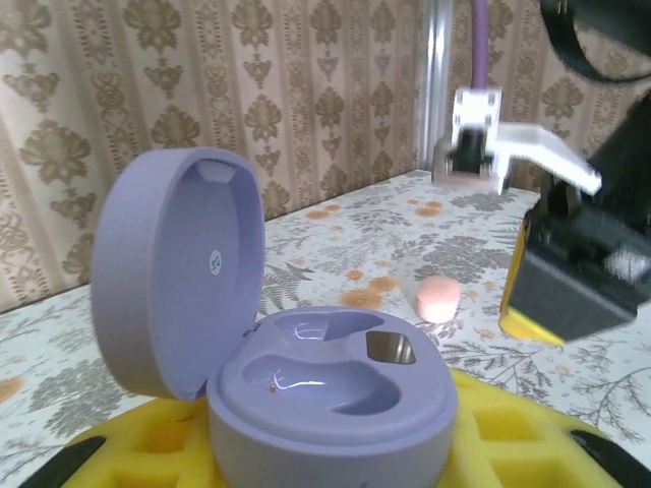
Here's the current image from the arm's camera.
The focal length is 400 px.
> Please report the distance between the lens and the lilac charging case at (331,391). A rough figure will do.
0.06 m
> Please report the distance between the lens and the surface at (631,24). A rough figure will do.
0.14 m
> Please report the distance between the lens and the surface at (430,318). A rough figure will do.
0.38 m
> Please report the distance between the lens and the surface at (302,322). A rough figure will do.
0.09 m
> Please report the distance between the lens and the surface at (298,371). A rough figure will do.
0.06 m
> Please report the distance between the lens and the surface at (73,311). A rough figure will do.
0.44 m
